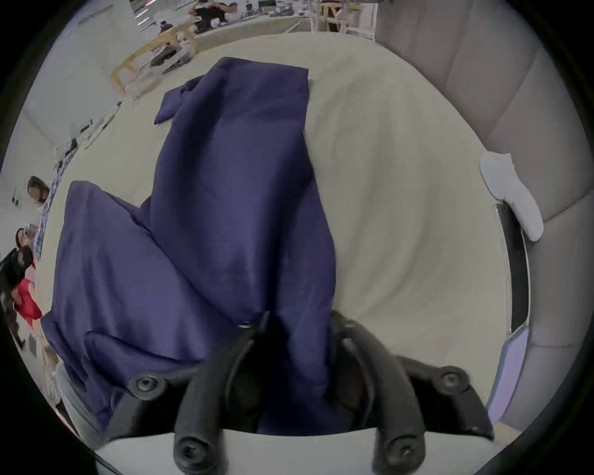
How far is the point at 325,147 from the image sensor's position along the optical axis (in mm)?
154

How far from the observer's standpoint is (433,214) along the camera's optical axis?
13.2cm

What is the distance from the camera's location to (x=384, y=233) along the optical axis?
0.13 m

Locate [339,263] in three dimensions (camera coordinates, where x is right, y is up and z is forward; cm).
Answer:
(3.2, -1.9, 12.9)

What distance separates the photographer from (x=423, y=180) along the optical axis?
0.14 m

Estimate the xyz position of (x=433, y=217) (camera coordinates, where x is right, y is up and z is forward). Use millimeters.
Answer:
(127, 19, 131)

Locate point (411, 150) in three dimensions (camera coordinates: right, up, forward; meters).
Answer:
(0.125, 0.096, 0.151)

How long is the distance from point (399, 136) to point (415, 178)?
0.06 meters

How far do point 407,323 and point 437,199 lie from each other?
0.12 m

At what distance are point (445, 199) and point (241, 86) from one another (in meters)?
0.27

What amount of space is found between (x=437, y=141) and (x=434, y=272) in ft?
0.56

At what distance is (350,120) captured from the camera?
164 millimetres

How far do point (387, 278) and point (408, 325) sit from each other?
0.04m

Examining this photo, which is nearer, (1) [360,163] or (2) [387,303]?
(2) [387,303]

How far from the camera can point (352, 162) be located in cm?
14.8

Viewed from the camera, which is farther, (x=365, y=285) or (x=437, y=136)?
(x=437, y=136)

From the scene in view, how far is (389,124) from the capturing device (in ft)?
0.53

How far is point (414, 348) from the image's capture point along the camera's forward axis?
0.10 m

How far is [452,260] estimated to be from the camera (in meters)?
0.12

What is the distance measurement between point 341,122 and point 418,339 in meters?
0.23

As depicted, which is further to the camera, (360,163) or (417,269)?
(360,163)
